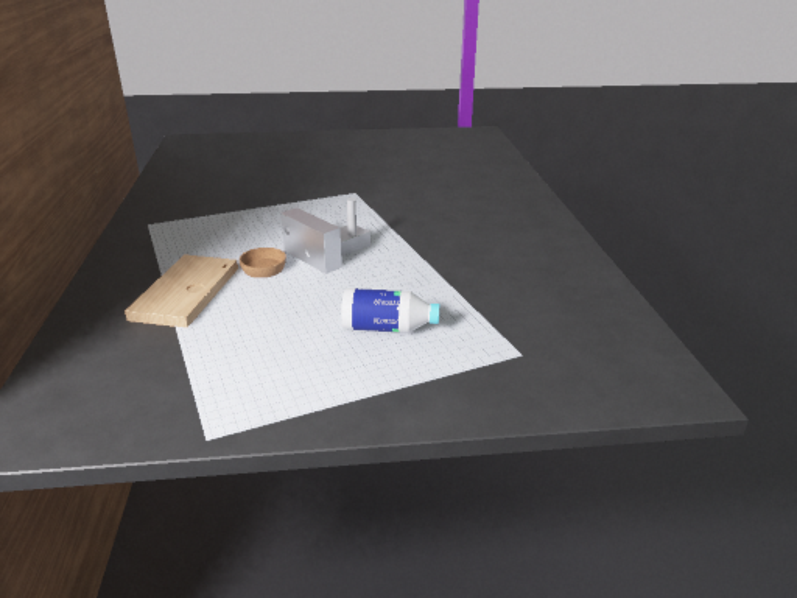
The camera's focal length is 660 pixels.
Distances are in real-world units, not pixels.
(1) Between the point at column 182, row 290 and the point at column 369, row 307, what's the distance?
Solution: 13 inches
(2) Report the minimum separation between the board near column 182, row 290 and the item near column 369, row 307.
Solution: 9 inches
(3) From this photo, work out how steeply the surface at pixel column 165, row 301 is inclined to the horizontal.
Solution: 0°
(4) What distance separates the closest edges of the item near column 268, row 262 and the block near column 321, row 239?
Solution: 1 inch
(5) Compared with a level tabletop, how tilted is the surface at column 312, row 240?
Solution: 90°
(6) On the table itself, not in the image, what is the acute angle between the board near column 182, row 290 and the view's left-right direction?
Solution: 79°
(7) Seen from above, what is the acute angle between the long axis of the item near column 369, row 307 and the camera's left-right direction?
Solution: 5°
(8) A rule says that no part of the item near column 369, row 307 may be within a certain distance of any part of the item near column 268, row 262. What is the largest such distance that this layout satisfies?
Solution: 7 inches
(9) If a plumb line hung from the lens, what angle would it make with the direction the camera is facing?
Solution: 60°
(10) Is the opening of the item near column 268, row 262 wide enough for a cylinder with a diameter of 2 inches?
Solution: yes
